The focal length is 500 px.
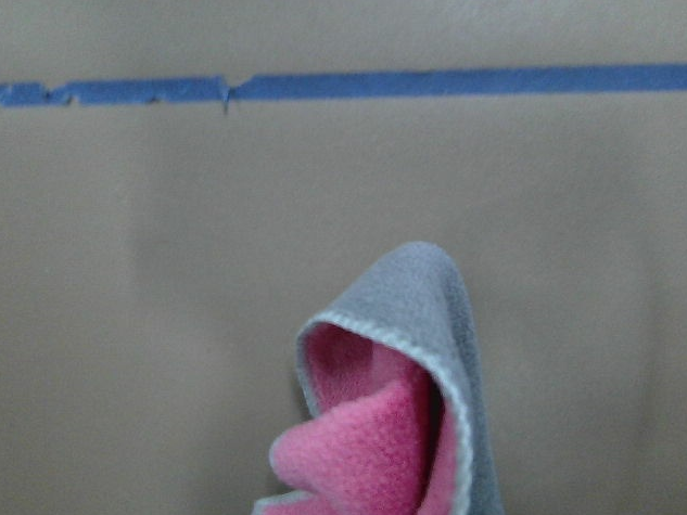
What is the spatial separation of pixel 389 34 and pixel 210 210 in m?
0.100

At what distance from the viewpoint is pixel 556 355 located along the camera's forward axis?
20.0 cm

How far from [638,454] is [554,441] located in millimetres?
33

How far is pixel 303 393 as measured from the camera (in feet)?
0.640

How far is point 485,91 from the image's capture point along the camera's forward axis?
192 mm

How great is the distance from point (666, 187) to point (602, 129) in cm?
3.3

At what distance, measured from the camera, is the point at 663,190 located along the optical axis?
0.620ft

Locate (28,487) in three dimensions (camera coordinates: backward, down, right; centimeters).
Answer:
(-23.0, 10.6, -14.5)

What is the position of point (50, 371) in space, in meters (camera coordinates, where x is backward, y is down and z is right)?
(-0.223, 0.051, -0.130)

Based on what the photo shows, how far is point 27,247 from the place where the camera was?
0.716 ft

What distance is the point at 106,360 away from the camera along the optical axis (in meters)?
0.220

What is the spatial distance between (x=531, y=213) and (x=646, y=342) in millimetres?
68

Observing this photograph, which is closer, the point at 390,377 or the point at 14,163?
the point at 390,377

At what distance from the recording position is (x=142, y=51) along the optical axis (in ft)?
0.669

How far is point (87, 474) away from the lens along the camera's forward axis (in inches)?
8.91

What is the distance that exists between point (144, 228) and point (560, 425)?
0.622 feet

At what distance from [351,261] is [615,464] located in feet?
0.441

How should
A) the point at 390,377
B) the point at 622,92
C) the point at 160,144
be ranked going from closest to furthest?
the point at 390,377
the point at 622,92
the point at 160,144

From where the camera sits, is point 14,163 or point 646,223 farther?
point 14,163

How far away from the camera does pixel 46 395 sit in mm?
225

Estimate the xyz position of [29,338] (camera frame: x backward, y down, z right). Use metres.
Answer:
(-0.223, 0.036, -0.139)

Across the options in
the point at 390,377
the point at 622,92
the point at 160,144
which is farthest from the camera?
the point at 160,144
